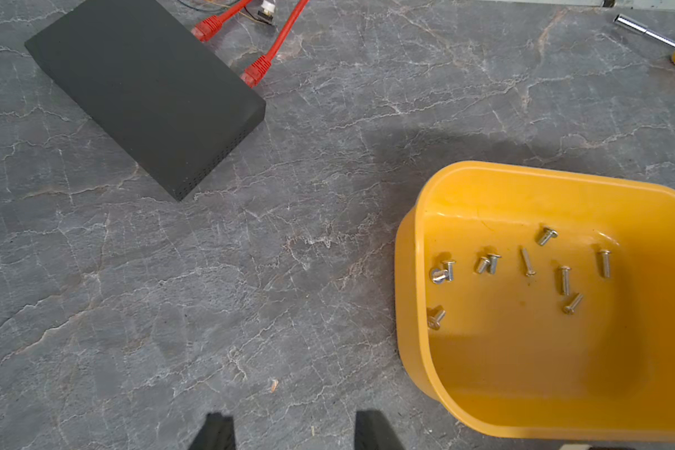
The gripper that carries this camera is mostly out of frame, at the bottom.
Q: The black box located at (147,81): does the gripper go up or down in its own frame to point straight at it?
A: Up.
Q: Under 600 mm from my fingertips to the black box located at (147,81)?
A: Yes.
